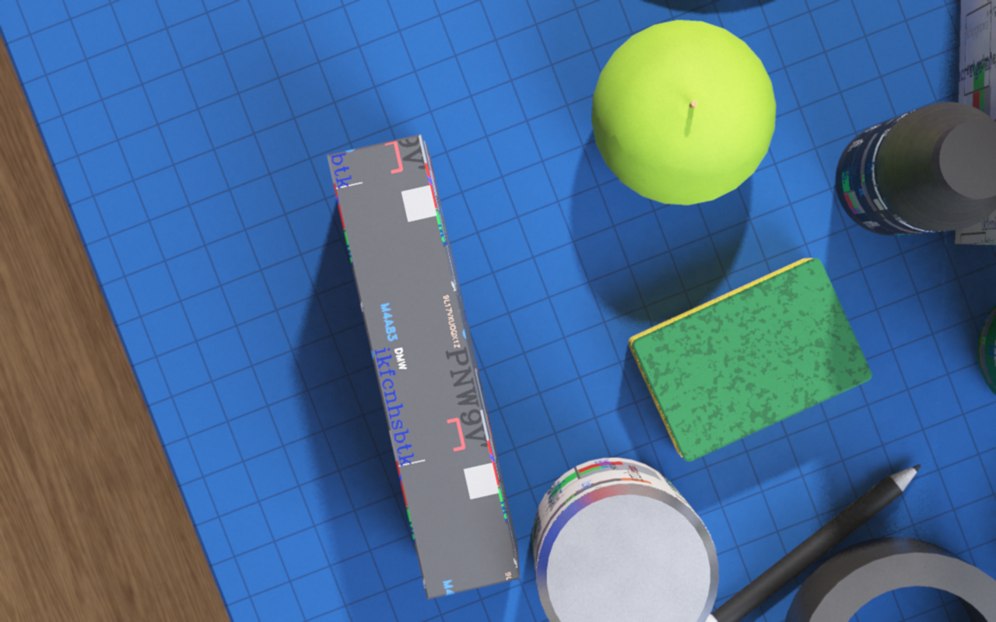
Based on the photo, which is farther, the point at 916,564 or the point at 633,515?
the point at 916,564

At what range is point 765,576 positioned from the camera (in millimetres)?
836

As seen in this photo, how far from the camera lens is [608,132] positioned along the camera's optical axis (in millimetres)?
784

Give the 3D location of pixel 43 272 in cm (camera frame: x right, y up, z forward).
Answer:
(-40.4, 3.4, 161.8)

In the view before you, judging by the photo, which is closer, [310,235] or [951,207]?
[951,207]

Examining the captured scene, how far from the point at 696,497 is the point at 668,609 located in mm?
117

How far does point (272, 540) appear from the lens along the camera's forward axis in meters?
0.845

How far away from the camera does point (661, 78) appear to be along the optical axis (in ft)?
2.520

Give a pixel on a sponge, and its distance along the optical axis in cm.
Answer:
(750,358), 81.2 cm

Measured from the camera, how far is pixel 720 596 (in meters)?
0.845

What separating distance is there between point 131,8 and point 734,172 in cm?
28.8

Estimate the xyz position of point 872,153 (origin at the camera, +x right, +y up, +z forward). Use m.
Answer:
(0.156, 0.066, 0.761)

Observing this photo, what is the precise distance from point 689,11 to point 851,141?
9.6 cm

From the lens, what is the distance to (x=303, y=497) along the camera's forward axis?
2.771 ft

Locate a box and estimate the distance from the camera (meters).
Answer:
(426, 365), 0.754 meters

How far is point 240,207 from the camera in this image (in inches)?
33.14

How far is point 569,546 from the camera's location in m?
0.735

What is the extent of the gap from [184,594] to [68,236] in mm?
335
